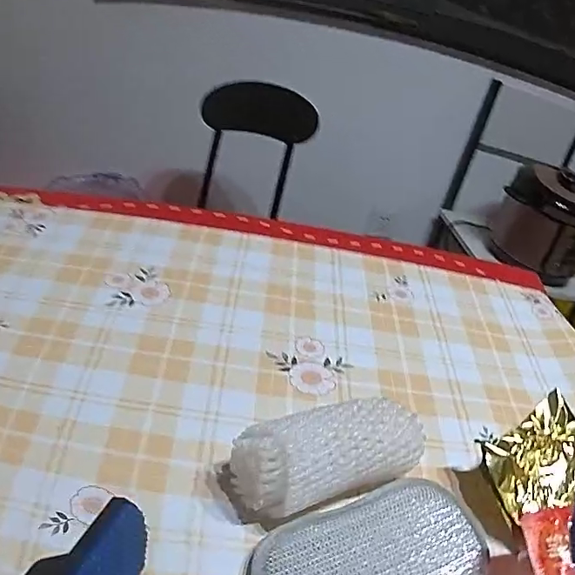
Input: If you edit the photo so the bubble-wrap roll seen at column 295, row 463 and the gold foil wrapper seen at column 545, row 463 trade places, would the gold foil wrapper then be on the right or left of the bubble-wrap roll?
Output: left
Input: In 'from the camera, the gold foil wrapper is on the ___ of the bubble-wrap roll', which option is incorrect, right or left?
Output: left
